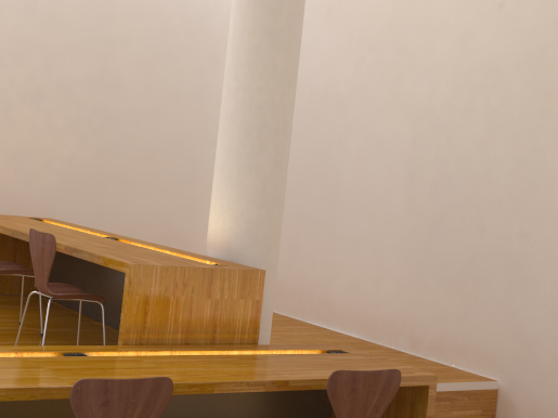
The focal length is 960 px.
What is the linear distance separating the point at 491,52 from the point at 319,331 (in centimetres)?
243

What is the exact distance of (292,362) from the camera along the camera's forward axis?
4552mm

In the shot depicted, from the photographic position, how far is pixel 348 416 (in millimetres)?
4040

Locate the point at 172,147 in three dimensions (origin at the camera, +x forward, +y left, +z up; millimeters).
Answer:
(8679, 960, 555)

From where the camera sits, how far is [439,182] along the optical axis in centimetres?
651

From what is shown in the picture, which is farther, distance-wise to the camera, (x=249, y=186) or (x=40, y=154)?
(x=40, y=154)

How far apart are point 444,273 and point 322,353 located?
5.55 ft

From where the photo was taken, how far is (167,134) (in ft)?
28.3

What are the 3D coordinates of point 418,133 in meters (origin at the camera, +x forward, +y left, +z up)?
(6.72, -0.98, 0.53)

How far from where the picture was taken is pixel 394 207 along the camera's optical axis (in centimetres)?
688

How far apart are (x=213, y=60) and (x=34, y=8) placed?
1.73 m

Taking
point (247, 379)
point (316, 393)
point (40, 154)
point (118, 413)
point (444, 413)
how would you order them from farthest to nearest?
1. point (40, 154)
2. point (444, 413)
3. point (316, 393)
4. point (247, 379)
5. point (118, 413)

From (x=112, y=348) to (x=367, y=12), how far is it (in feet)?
12.7

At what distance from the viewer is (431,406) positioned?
4604 millimetres

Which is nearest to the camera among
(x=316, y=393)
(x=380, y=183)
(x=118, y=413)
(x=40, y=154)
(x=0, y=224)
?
(x=118, y=413)

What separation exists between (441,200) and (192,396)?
8.25 ft

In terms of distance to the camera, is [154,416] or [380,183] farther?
[380,183]

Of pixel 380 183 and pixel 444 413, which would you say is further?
pixel 380 183

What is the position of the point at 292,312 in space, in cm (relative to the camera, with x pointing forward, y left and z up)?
(785, -11, -84)

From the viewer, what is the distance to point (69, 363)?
13.1 ft

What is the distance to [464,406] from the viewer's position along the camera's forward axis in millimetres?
5787

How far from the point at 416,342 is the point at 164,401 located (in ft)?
11.1

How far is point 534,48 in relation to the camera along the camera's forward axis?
231 inches
